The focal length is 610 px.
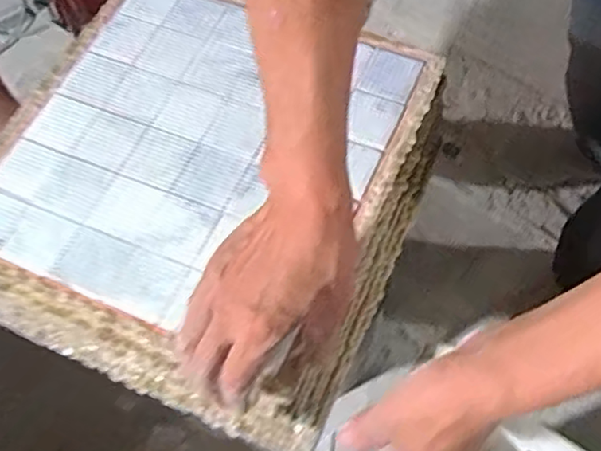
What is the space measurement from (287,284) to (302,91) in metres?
0.11

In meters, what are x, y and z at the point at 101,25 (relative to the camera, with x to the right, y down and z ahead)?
(-0.188, -0.193, 0.618)

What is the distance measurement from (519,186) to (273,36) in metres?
0.80

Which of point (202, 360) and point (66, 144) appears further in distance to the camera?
point (66, 144)

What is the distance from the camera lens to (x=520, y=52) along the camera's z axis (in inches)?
43.99

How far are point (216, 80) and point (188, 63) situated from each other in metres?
0.04

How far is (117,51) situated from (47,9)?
2.721 feet

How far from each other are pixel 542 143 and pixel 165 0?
2.282 feet

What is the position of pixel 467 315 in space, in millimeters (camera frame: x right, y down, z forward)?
(258, 138, 919)

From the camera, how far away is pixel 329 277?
0.36 metres

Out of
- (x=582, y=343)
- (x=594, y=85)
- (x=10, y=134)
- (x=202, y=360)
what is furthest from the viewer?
(x=594, y=85)

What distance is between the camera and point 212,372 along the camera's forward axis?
38.7 cm

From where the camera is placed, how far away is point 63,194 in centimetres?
54.3

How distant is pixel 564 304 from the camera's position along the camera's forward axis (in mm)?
279

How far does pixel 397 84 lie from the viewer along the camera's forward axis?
0.54 meters

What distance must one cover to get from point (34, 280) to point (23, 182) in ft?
0.29

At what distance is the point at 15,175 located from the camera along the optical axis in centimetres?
55.5

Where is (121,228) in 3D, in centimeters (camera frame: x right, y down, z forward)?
(-14.2, 0.2, 52.4)

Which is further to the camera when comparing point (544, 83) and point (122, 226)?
point (544, 83)

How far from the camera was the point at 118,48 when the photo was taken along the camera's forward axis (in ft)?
1.98

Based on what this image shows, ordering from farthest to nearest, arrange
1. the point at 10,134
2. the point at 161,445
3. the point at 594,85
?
the point at 161,445, the point at 594,85, the point at 10,134

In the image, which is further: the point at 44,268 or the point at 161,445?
the point at 161,445

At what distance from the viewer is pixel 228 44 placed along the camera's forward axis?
1.904ft
